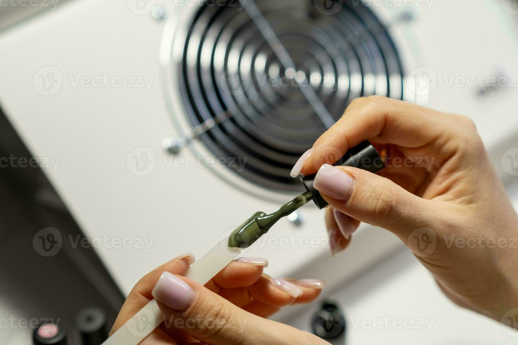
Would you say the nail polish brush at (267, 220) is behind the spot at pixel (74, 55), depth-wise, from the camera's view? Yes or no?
No

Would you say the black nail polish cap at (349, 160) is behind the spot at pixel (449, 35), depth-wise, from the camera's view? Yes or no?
No

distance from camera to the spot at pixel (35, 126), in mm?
242 mm

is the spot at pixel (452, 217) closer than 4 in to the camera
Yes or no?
No

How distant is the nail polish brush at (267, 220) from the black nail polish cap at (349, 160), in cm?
4.0 cm

